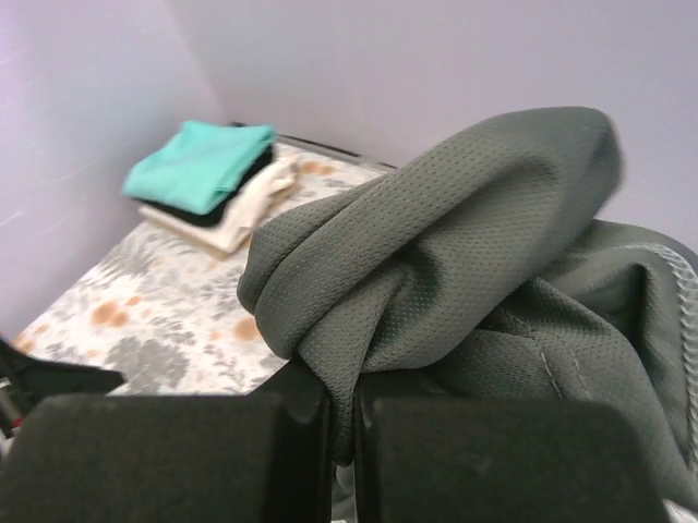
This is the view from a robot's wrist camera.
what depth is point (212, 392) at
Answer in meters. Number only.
0.598
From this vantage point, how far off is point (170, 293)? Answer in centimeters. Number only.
72.2
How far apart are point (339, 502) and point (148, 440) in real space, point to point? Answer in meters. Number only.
0.087
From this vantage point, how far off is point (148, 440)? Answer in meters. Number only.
0.031
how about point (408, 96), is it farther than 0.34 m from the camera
Yes.
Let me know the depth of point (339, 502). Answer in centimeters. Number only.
10.4
